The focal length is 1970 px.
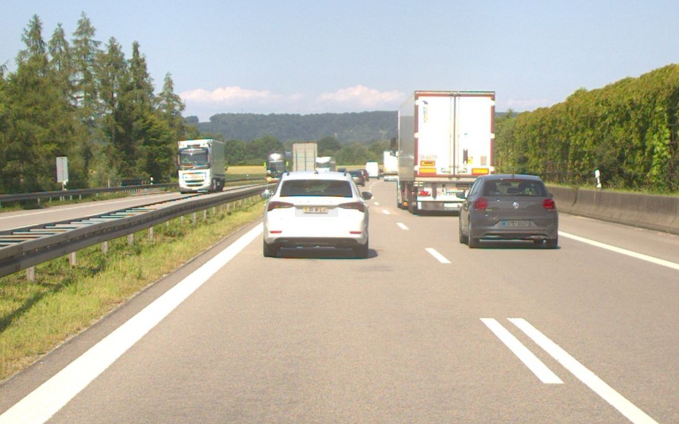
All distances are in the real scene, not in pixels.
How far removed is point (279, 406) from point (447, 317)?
7099 millimetres

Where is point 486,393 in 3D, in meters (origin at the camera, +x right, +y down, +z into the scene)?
(0.98, 1.19, 13.11)

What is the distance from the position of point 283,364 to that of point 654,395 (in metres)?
3.11

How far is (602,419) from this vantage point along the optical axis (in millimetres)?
11740

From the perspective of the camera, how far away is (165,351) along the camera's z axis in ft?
51.7

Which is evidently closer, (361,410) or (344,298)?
(361,410)

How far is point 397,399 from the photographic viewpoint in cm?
1267

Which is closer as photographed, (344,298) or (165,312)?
(165,312)

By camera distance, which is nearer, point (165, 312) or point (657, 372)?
point (657, 372)

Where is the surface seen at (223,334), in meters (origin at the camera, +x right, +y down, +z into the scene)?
(-1.01, 1.06, 17.17)

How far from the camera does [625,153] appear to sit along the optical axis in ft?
226

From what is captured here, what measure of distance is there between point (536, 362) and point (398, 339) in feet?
7.39

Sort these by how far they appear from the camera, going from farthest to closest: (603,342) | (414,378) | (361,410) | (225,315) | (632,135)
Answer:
1. (632,135)
2. (225,315)
3. (603,342)
4. (414,378)
5. (361,410)

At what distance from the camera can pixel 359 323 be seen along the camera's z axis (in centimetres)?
1864

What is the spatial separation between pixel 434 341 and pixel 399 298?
5032mm

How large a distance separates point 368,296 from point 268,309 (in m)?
2.53

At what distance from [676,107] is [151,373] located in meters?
47.4

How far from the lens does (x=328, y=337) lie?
17158 mm

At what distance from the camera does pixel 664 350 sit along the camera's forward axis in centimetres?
1620

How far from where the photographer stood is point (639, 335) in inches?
697

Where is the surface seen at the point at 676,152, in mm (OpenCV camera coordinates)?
(10345, -1803, 60626)

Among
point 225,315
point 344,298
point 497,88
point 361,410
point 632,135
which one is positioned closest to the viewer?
point 361,410

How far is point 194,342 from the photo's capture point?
1646cm
